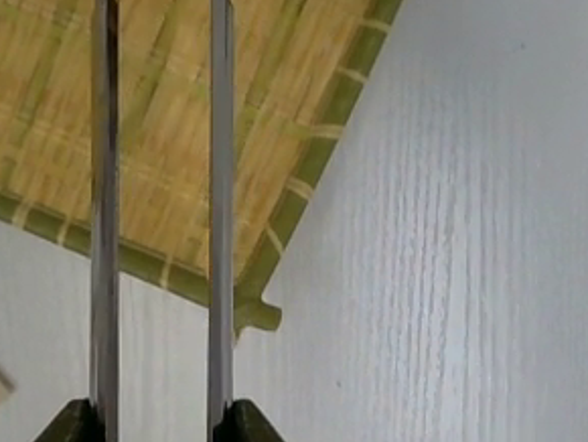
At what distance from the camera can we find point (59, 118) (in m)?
0.26

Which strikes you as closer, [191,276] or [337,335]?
[191,276]

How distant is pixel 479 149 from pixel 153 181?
108 mm

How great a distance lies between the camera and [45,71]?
0.26 m

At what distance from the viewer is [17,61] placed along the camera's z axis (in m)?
0.26

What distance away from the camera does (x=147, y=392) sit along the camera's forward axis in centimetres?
27.8

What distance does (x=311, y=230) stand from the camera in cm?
27.5

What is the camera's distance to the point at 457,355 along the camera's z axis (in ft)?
0.93

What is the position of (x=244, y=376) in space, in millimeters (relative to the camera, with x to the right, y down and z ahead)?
(-18, 55, 279)

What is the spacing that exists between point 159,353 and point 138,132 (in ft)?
0.26

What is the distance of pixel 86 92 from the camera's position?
26.0cm

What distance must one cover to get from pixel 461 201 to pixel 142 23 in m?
0.12

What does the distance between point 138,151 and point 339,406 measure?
0.11 metres

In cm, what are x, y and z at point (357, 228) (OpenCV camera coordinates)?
(2.1, 0.3, 27.6)

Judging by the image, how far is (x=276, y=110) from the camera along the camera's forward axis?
10.28 inches

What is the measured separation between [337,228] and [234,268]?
0.04m

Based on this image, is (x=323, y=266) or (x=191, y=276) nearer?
(x=191, y=276)

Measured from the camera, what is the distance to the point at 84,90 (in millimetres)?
260

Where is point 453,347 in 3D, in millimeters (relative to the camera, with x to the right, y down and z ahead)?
(54, 44, 282)
